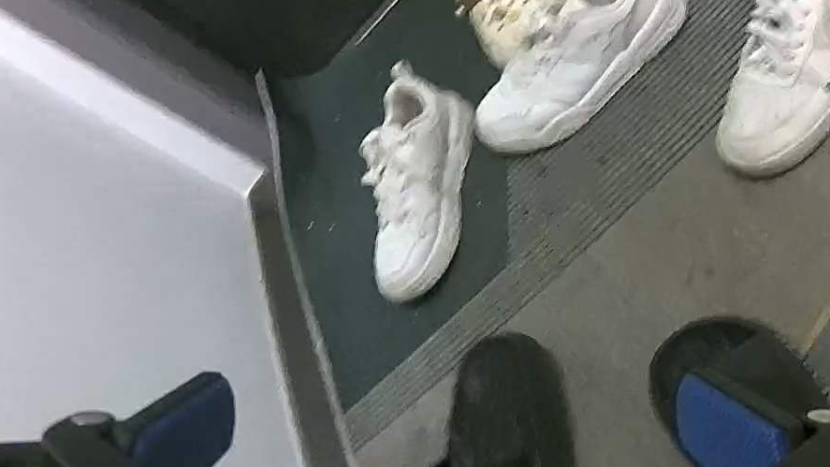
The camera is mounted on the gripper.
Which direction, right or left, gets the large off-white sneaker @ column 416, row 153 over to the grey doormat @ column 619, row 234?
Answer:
Right
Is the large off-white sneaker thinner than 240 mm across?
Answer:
Yep
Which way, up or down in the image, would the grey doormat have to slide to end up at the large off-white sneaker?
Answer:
Up
